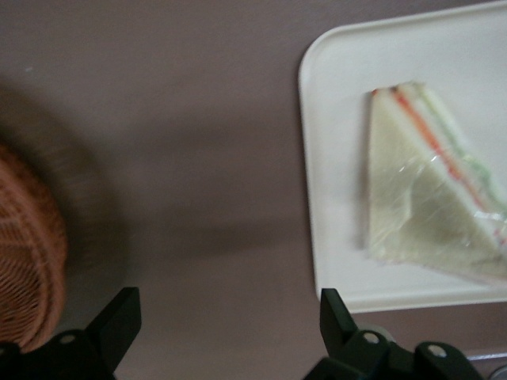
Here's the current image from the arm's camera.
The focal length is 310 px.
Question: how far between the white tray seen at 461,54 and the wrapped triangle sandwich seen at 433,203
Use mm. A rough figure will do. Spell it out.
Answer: One hundred twenty-five millimetres

